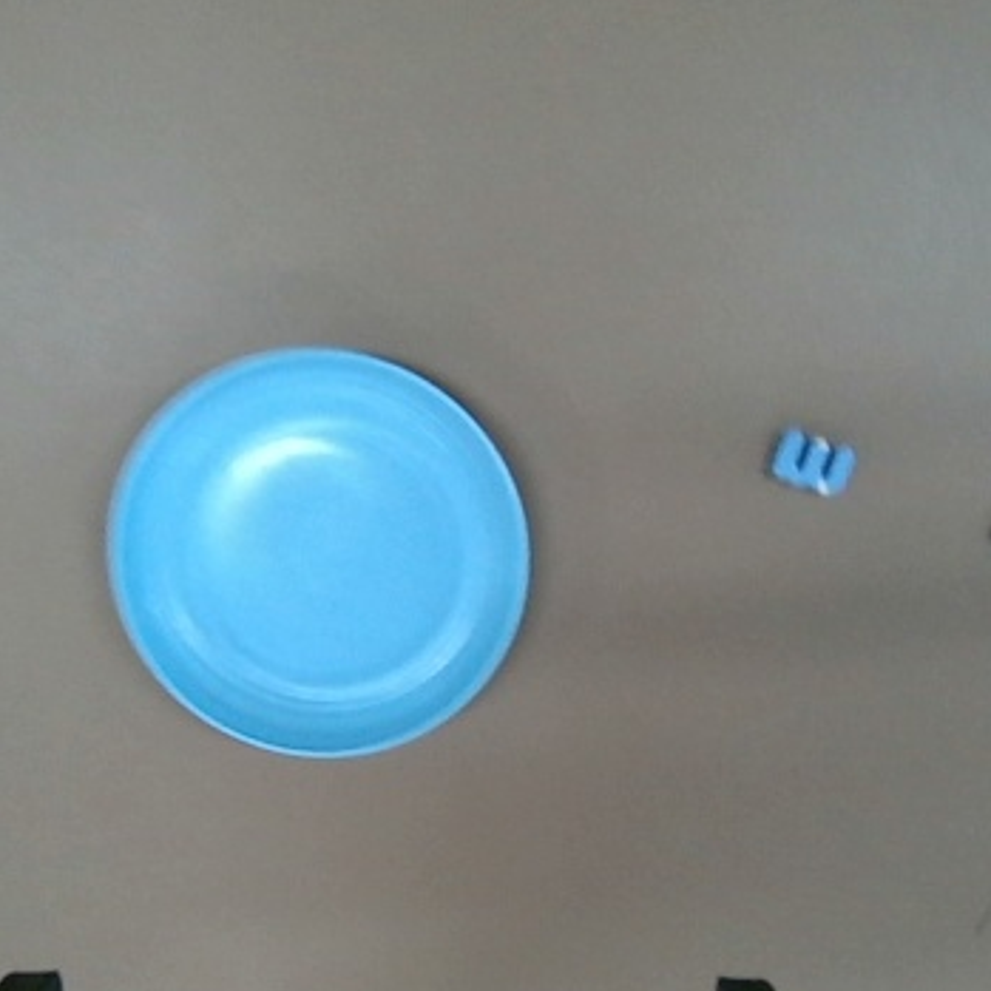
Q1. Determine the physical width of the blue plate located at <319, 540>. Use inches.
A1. 7.9 in

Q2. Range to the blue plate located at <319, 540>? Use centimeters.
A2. 54.8 cm

